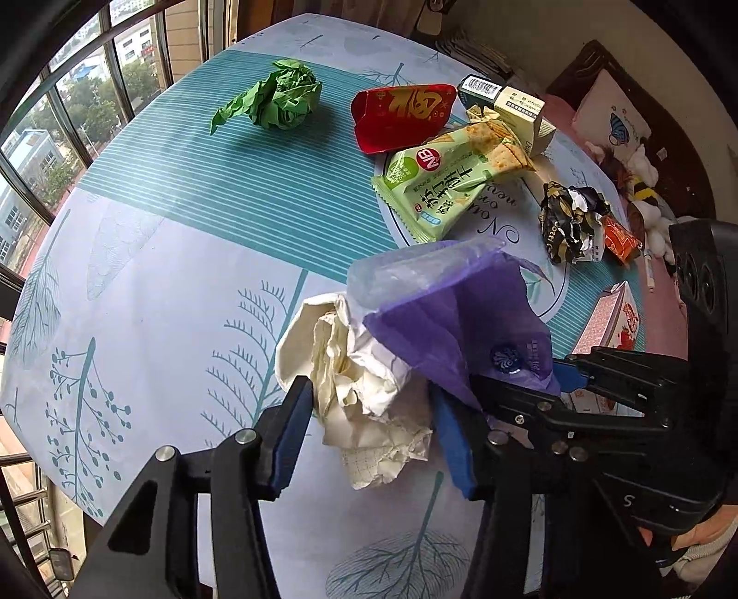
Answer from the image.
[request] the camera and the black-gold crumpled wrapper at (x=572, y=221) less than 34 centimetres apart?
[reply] yes
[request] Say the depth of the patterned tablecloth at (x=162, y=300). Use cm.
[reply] 12.9 centimetres
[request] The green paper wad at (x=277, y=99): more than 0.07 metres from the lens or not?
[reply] yes
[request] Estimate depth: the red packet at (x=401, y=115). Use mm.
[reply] 176 millimetres
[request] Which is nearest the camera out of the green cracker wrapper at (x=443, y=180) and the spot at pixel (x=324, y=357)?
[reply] the spot at pixel (x=324, y=357)
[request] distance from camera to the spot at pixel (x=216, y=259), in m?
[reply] 0.143 metres
